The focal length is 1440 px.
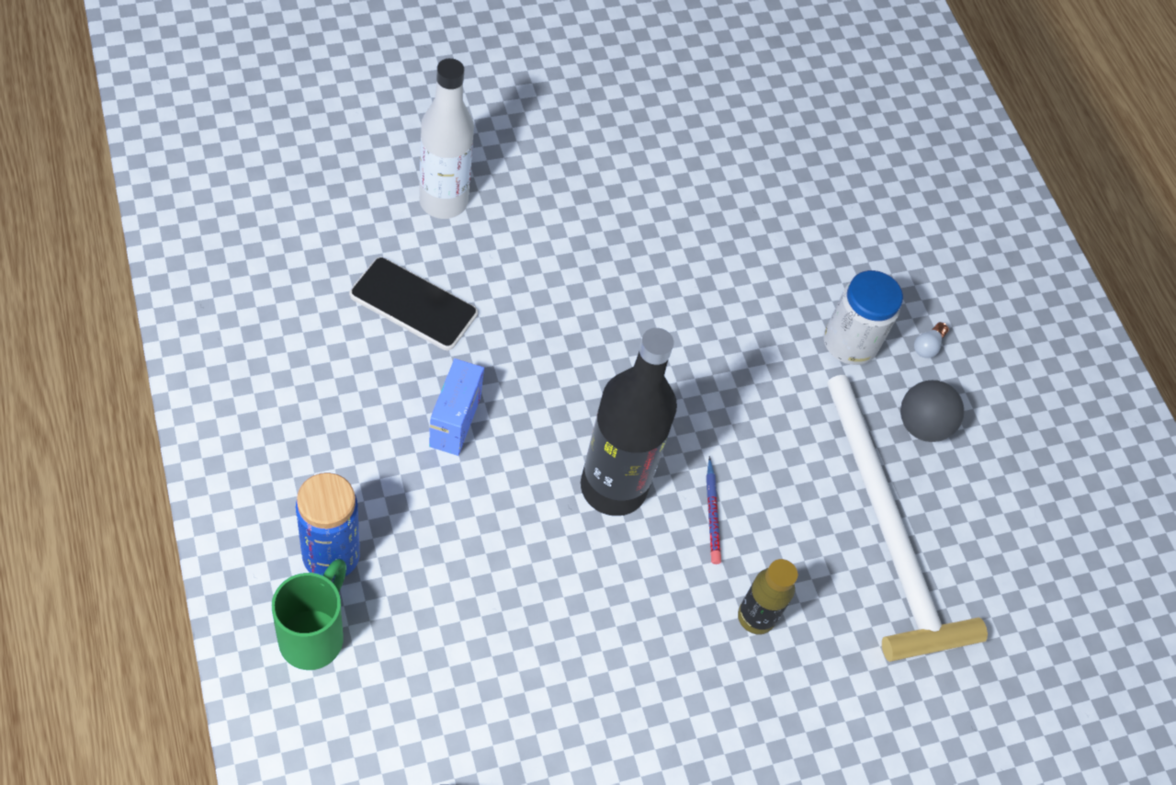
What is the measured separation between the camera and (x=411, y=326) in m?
1.654

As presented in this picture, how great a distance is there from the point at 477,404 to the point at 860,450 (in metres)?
0.436

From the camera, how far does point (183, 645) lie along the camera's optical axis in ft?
7.826

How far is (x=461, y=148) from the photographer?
1641mm

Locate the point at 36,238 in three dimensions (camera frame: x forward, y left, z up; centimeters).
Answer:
(274.7, 105.4, 29.4)

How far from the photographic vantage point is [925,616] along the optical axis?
1.531 m

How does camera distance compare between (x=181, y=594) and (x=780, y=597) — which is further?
(x=181, y=594)

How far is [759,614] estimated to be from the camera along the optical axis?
1.480 m

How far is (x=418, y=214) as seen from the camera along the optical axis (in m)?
1.744

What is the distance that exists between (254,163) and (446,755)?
0.768 meters

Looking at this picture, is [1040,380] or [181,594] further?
[181,594]

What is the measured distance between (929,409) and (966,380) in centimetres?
13.0

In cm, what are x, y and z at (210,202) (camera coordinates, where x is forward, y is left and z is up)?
(171.7, 45.0, 22.7)

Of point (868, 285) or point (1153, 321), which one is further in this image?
point (1153, 321)

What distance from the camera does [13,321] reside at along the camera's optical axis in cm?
265.2

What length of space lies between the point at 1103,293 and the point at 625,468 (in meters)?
0.726

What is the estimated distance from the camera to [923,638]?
151.5cm
